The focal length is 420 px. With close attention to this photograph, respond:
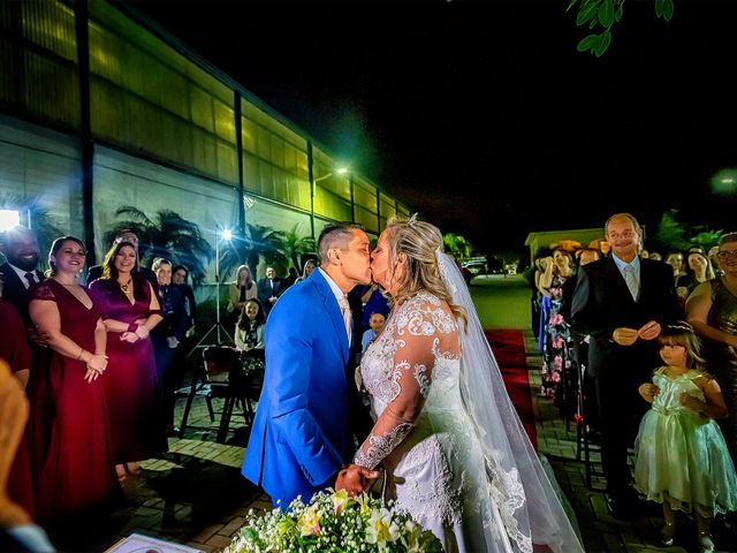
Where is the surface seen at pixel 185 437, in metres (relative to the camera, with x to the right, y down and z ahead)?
(-2.36, 2.08, 5.49)

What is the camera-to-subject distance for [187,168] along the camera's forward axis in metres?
14.0

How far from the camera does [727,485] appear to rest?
115 inches

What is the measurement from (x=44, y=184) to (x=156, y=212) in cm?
355

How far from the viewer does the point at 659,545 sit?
9.92ft

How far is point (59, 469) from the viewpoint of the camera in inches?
133

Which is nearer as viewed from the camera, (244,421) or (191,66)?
(244,421)

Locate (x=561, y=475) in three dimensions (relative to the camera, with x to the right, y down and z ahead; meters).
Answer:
(1.87, 1.93, 4.11)

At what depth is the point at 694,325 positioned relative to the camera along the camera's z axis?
11.8ft

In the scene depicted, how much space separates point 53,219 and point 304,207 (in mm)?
15337

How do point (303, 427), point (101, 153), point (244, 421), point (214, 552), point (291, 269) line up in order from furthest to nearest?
point (291, 269)
point (101, 153)
point (244, 421)
point (214, 552)
point (303, 427)

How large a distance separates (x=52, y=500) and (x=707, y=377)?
504cm

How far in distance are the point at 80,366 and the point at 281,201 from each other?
18.1 m

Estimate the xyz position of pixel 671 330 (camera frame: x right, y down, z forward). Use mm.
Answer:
(2366, 418, 3307)

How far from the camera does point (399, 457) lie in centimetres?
226

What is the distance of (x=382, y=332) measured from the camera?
2.37 metres

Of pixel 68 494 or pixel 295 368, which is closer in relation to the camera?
pixel 295 368

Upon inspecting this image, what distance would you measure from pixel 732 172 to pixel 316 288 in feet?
80.9

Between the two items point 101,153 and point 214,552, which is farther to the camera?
point 101,153

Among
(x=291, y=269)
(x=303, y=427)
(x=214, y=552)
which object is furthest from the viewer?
(x=291, y=269)

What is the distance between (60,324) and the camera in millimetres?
3449

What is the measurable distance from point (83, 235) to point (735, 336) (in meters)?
11.4

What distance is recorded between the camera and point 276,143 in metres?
20.7
